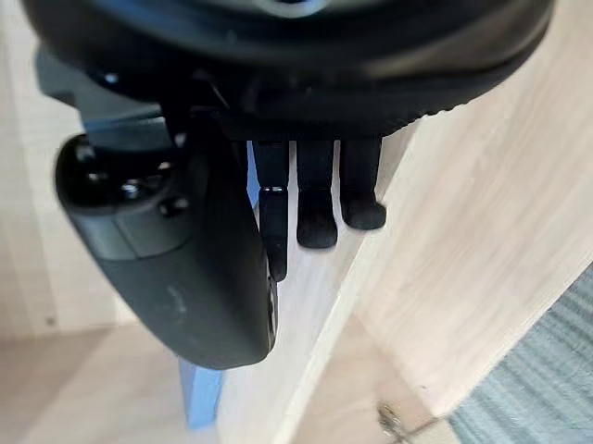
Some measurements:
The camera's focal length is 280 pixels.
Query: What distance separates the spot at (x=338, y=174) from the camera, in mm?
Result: 140 mm
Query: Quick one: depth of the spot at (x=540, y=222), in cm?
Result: 38.0 cm
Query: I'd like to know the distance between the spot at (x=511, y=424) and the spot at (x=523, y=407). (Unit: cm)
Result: 4.3 cm
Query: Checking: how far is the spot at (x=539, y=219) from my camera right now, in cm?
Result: 38.0 cm
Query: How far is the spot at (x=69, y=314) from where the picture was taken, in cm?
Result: 44.6 cm
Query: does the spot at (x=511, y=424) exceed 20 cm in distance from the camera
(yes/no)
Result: yes
